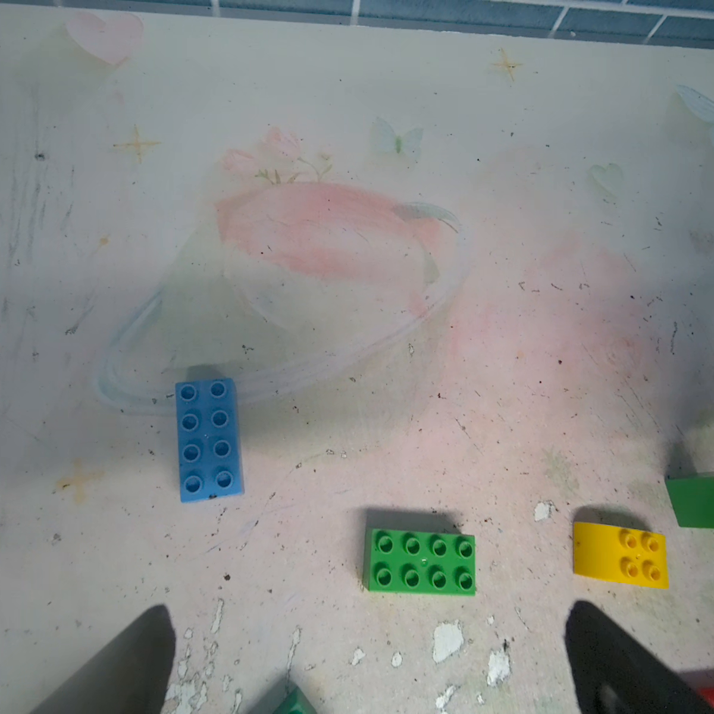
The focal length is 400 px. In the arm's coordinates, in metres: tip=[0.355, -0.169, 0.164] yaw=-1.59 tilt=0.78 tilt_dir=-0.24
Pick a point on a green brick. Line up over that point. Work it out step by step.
Green brick: pixel (427, 563)
Going straight down, the gripper lands at: (316, 550)
Gap right in the picture: about 0.061 m
Gap up in the picture: about -0.006 m
Picture right, in the arm's axes = (cos(yaw), sin(yaw)) = (cos(-1.59), sin(-1.59)) = (-0.019, -1.000)
Picture up, in the arm's axes = (-sin(yaw), cos(yaw)) = (1.000, -0.019)
Move = gap right * picture right + gap up * picture up = 0.061 * (-0.019, -1.000) + (-0.006) * (1.000, -0.019) = (-0.007, -0.061) m
Goal = tip + move = (0.355, -0.169) + (-0.007, -0.061) = (0.348, -0.230) m
Distance to move = sqrt((-0.007)^2 + (-0.061)^2) = 0.061 m
Lined up already (within 0.02 m)? 0.061 >= 0.02, so no
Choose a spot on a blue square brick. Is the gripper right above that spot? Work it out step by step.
Blue square brick: pixel (205, 400)
Going straight down, the gripper lands at: (316, 550)
Gap right in the picture: about -0.068 m
Gap up in the picture: about 0.079 m
Picture right, in the arm's axes = (cos(yaw), sin(yaw)) = (cos(-1.59), sin(-1.59)) = (-0.019, -1.000)
Picture up, in the arm's axes = (-sin(yaw), cos(yaw)) = (1.000, -0.019)
Move = gap right * picture right + gap up * picture up = -0.068 * (-0.019, -1.000) + 0.079 * (1.000, -0.019) = (0.080, 0.066) m
Goal = tip + move = (0.355, -0.169) + (0.080, 0.066) = (0.435, -0.103) m
Distance to move = sqrt(0.080^2 + 0.066^2) = 0.104 m
Lined up (within 0.02 m)? 0.104 >= 0.02, so no
